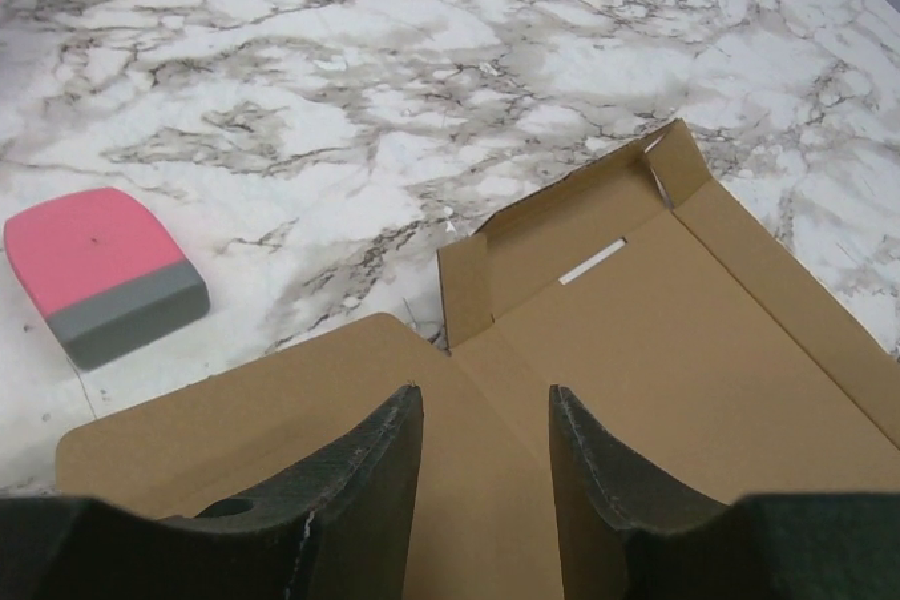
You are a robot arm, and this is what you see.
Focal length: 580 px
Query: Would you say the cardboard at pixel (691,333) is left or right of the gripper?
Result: right
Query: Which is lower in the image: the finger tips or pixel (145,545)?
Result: pixel (145,545)
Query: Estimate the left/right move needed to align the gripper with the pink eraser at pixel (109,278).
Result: left by 4.6 in
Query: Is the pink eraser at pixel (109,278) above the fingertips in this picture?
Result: yes
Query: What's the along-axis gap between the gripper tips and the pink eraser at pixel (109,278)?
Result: 1.7 in
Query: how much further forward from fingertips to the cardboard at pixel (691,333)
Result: 3.5 in
